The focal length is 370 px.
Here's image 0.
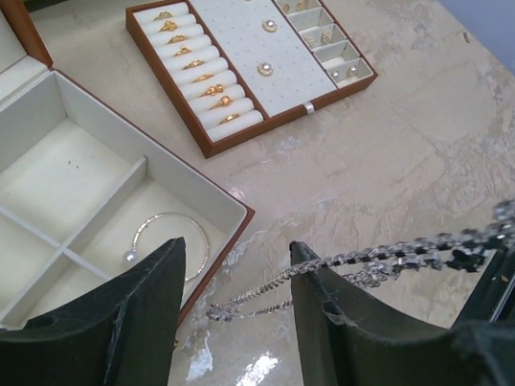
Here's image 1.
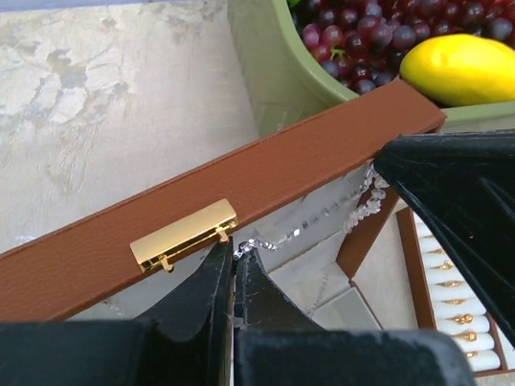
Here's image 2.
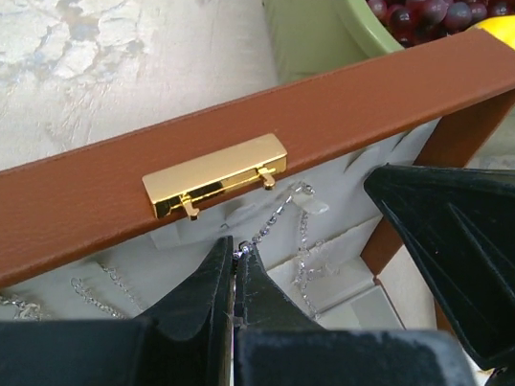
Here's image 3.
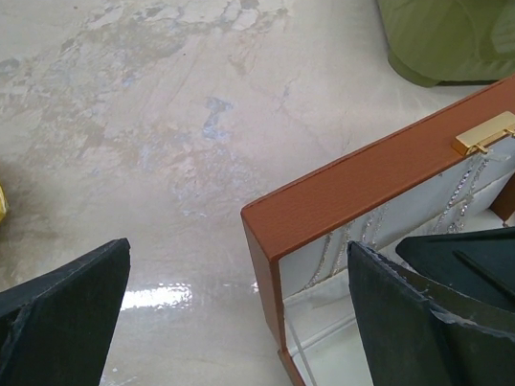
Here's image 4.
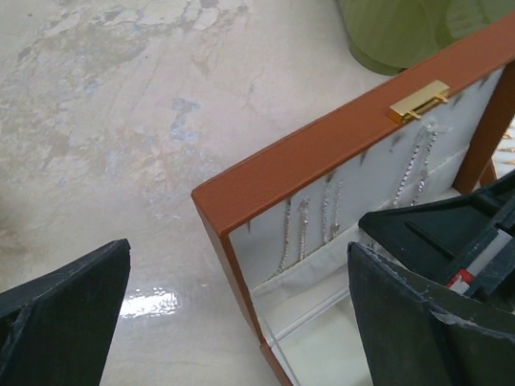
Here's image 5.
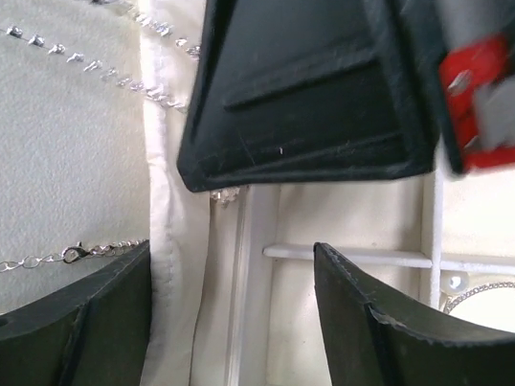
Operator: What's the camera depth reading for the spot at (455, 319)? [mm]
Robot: 77
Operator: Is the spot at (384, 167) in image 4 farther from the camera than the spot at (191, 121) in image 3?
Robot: No
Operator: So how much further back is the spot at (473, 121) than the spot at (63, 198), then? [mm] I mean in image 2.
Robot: 53
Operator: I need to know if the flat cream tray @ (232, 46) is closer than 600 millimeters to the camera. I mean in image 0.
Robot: Yes
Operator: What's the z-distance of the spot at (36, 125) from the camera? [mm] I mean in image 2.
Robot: 292
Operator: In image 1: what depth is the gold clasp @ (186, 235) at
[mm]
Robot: 121
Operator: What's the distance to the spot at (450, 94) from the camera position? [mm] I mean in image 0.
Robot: 461
